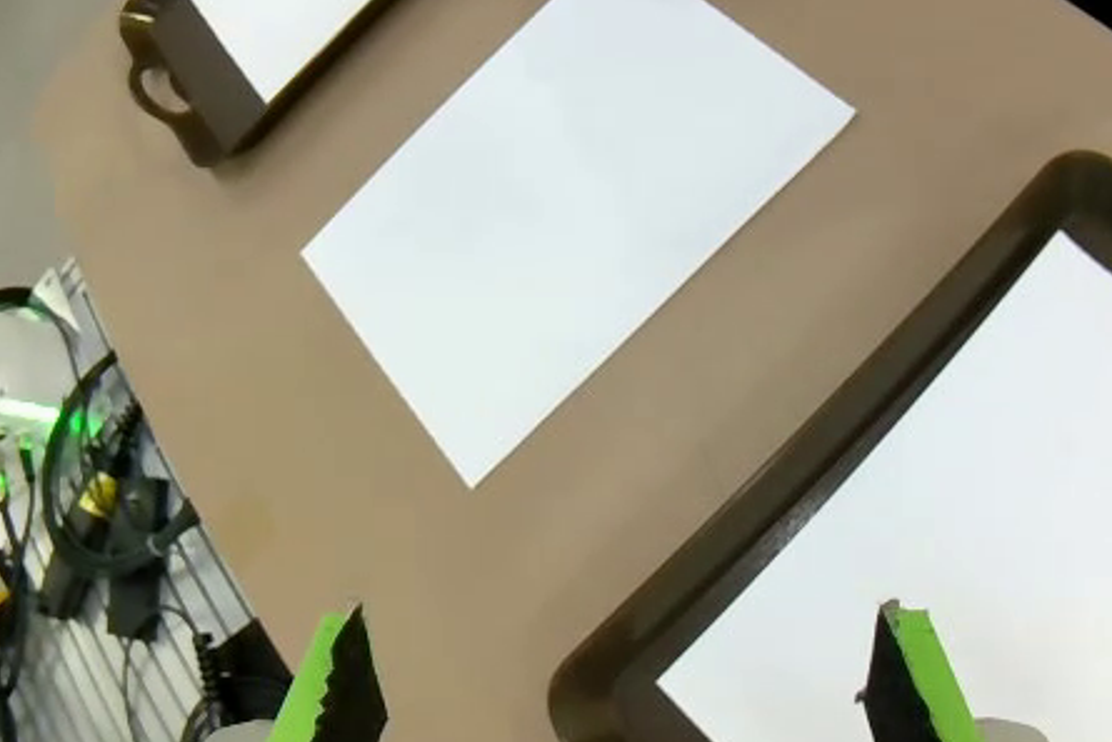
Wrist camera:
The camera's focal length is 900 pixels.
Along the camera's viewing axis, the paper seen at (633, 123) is 20 inches out.
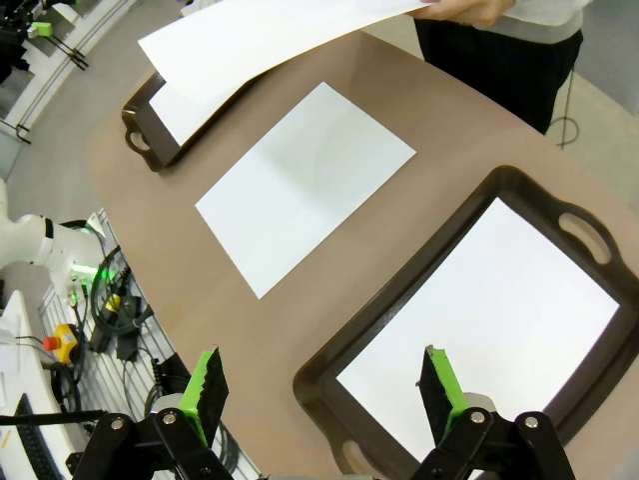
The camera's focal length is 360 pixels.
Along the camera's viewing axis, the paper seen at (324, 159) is 20 inches out.
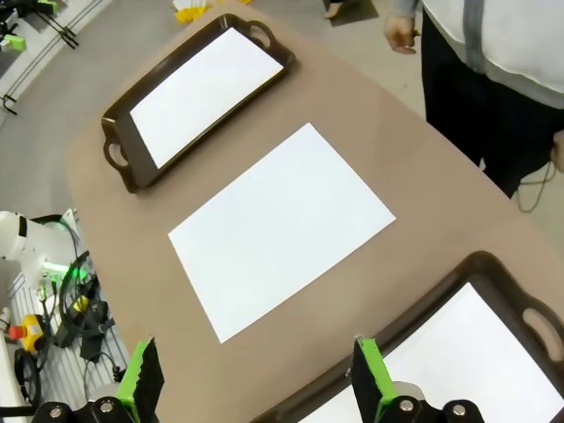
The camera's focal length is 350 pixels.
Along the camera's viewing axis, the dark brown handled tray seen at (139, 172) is 25 inches out.
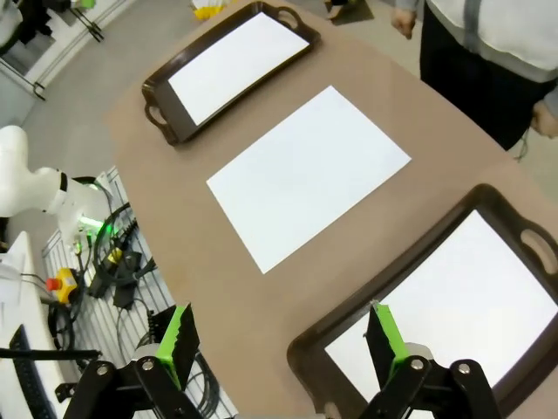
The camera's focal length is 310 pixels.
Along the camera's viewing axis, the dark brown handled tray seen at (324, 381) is 16 inches out.
